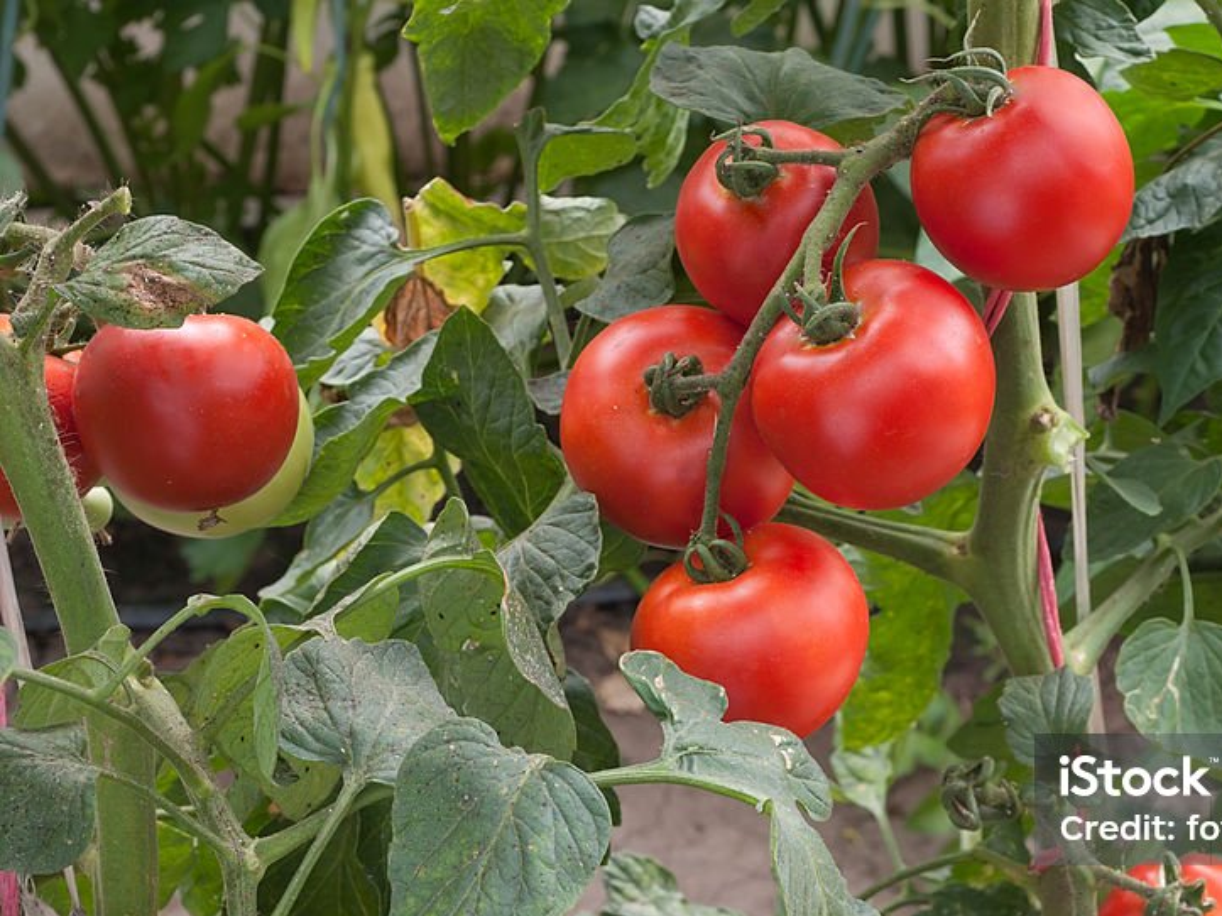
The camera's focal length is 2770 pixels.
I want to know how far the point at 690,597 is from the camera. Round it. ~34 in.
how far the serrated green leaf near 479,864 from the red tomato with green stem near 879,391
Round it. ~7 in.
How far does the camera sit from the serrated green leaf near 479,864? Round it. ~30 in.
I want to know how far the cluster of tomatoes near 830,384 is from the camera. Round it. ~33 in.
How far apart are the cluster of tomatoes near 830,384 and the point at 690,597 in real space, point to point? Round it. ~3 in.
Can you tell how far the red tomato with green stem near 879,391 is from the camera? Round it. ~33 in.
In this photo, does the point at 1173,641 lie less than 20 in from the point the shot was taken from? No.
Guess how far the point at 578,235 is from the lens. Round it. ~43 in.
